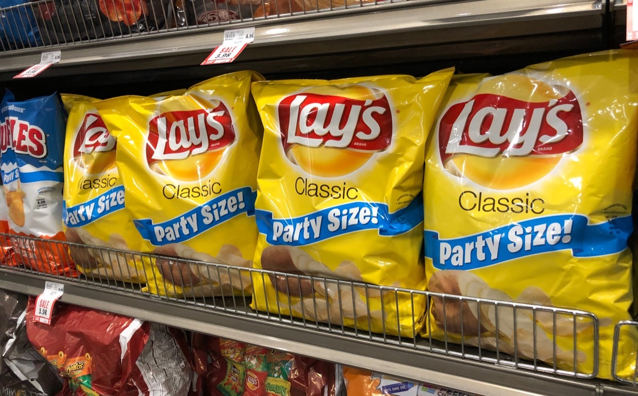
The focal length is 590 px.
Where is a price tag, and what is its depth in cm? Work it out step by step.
Location: (231, 45)
Endpoints: (201, 64), (254, 27)
Size in pixels = √((254 − 201)² + (64 − 27)²) = 65 px
Real size ≈ 9.7 cm
Depth = focal length × real size / size in pixels = 590 × 9.7 / 65 = 88.0 cm
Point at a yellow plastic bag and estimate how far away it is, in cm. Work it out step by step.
Location: (344, 197)
Endpoints: (337, 323), (350, 78)
Size in pixels = √((350 − 337)² + (323 − 78)²) = 245 px
Real size ≈ 38.5 cm
Depth = focal length × real size / size in pixels = 590 × 38.5 / 245 = 92.7 cm
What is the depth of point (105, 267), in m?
1.181
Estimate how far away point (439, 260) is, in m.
0.871
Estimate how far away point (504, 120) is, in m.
0.839
